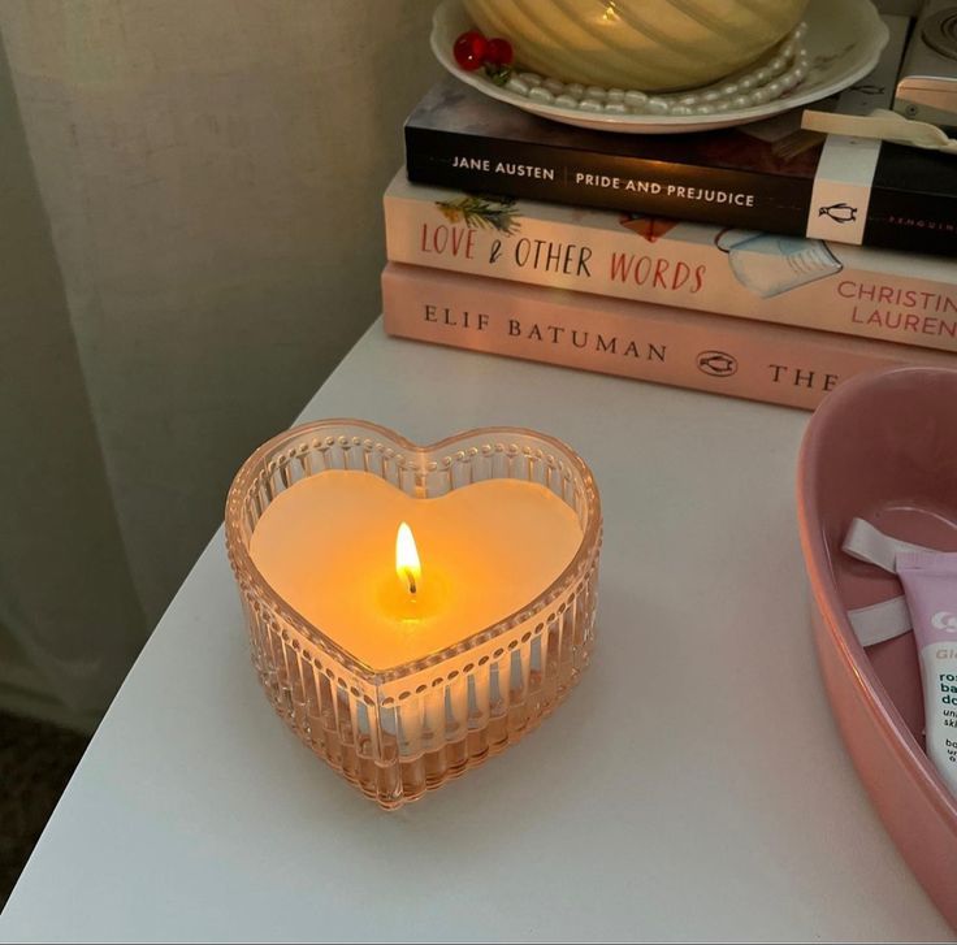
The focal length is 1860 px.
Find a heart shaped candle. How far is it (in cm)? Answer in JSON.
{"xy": [414, 592], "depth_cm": 50.4}
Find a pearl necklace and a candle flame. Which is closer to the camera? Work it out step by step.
Pearl necklace: at (679, 102), depth ≈ 58.3 cm
Candle flame: at (407, 559), depth ≈ 50.3 cm
Comparison: 50.3 < 58.3
Closer to the camera: candle flame
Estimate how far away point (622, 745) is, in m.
0.500
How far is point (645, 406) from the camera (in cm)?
60.8
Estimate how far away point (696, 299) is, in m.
0.595
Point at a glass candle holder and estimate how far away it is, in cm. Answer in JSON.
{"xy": [444, 683], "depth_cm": 46.8}
